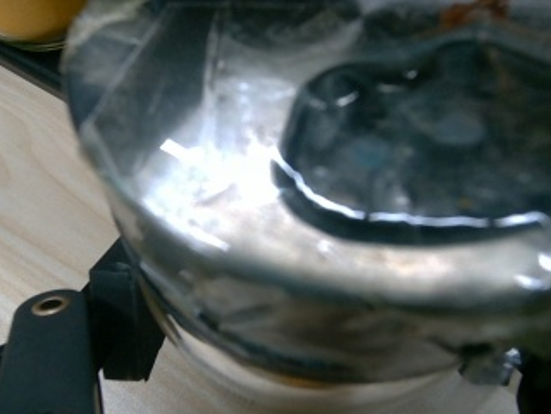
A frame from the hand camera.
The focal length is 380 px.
the surface at (61, 285) z distance from camera: 133 mm
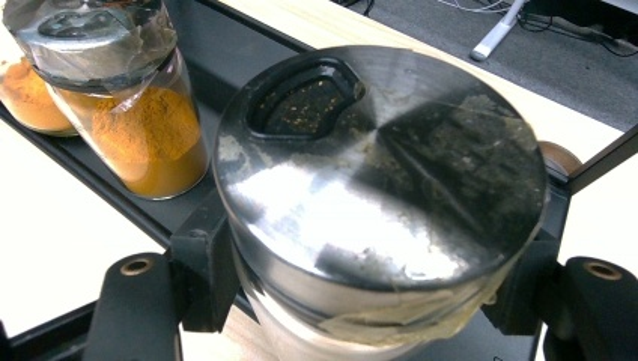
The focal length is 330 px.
the silver-lidded jar at (379, 181) z distance from camera: 56 mm
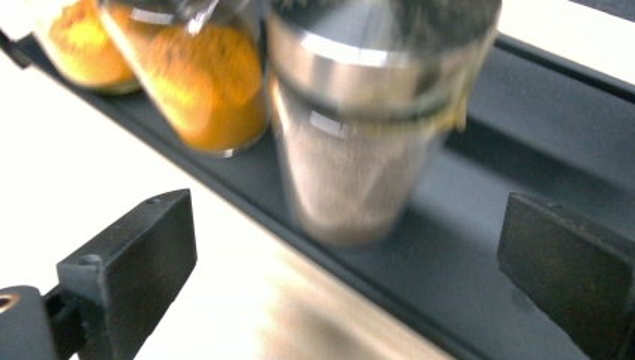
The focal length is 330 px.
the surface at (521, 27) z distance from camera: 257 mm
